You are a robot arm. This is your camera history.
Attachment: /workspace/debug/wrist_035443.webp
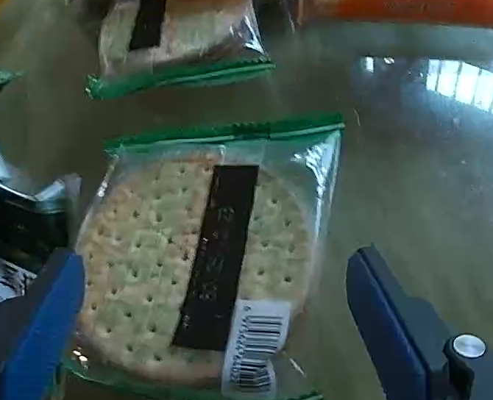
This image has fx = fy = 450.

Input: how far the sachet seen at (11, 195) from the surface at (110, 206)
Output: 38mm.
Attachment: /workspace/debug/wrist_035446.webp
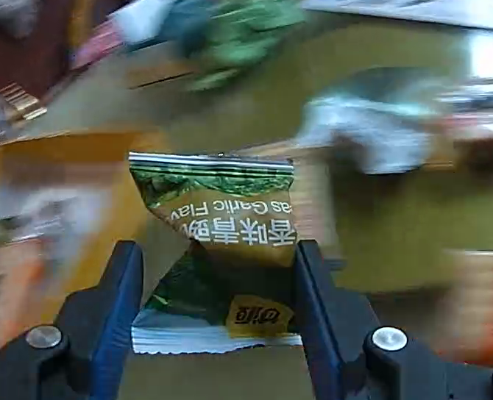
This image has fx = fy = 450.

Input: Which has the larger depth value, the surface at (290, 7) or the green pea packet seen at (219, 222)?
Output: The surface at (290, 7).
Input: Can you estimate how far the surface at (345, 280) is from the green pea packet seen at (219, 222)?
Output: 176mm.
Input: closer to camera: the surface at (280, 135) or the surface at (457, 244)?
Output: The surface at (457, 244).
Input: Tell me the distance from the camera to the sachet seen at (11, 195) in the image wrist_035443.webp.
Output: 143mm.
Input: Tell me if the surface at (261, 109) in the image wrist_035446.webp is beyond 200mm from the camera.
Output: Yes.
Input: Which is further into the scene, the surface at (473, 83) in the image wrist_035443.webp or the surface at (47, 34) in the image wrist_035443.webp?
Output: The surface at (47, 34) in the image wrist_035443.webp.
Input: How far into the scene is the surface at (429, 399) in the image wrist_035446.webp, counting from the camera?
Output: 67mm.
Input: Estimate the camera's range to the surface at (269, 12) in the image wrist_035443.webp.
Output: 249mm.
